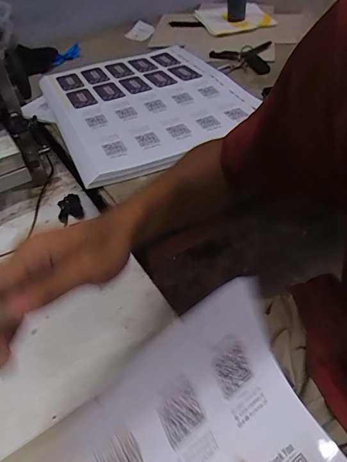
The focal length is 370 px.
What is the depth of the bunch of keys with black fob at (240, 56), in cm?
82.7
